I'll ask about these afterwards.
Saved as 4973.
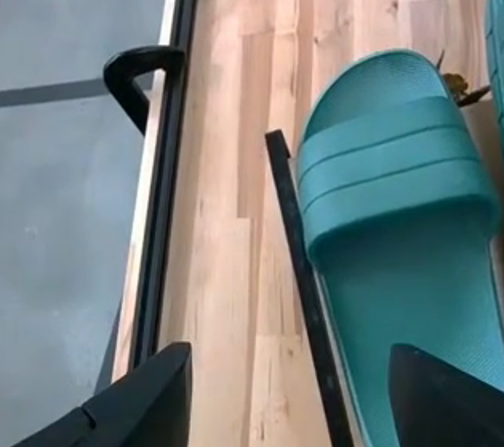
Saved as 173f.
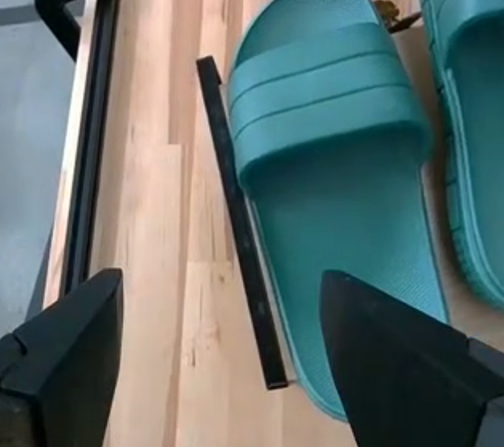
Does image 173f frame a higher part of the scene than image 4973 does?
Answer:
no
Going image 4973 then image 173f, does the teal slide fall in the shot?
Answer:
no
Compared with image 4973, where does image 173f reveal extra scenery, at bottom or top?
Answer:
bottom
